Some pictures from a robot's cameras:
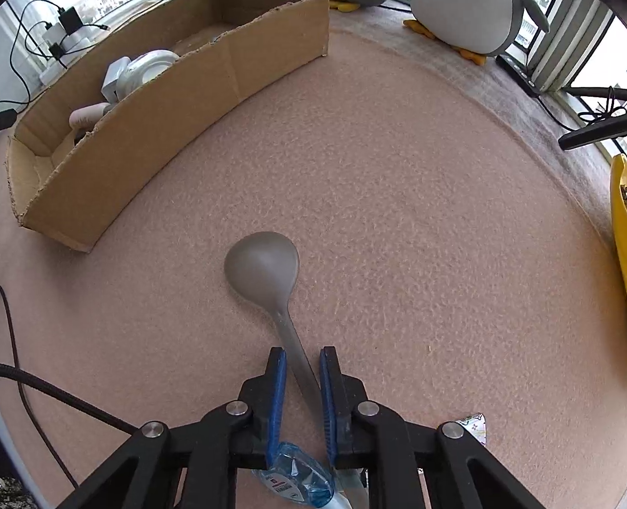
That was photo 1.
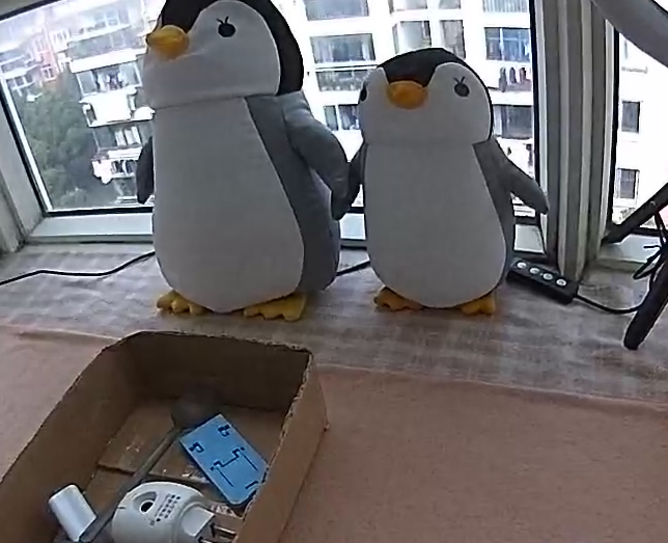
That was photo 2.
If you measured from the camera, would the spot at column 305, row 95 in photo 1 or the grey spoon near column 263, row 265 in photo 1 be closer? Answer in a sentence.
The spot at column 305, row 95 in photo 1 and the grey spoon near column 263, row 265 in photo 1 differ in depth, and the closer of them is the grey spoon near column 263, row 265 in photo 1.
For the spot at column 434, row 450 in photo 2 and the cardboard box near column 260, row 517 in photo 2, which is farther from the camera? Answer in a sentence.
Of the spot at column 434, row 450 in photo 2 and the cardboard box near column 260, row 517 in photo 2, the camera is farther from the spot at column 434, row 450 in photo 2.
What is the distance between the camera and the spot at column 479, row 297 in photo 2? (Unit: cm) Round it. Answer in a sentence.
Looking through the camera, the spot at column 479, row 297 in photo 2 is about 52 centimeters away.
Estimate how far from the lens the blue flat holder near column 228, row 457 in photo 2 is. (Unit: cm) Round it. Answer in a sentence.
From the look of it, the blue flat holder near column 228, row 457 in photo 2 is 41 centimeters from the camera.
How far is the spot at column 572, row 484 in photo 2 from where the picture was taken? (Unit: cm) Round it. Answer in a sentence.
The photo places the spot at column 572, row 484 in photo 2 at a depth of 37 centimeters.
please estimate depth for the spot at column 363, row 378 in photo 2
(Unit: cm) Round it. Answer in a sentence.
The spot at column 363, row 378 in photo 2 sits 48 centimeters from the camera.
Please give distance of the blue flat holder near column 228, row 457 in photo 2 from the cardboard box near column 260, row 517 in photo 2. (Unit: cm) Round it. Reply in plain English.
Straight-line distance, the blue flat holder near column 228, row 457 in photo 2 to the cardboard box near column 260, row 517 in photo 2: 9 centimeters.
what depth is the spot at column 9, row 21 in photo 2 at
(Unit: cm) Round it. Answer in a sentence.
The distance between the lens and the spot at column 9, row 21 in photo 2 is 66 centimeters.
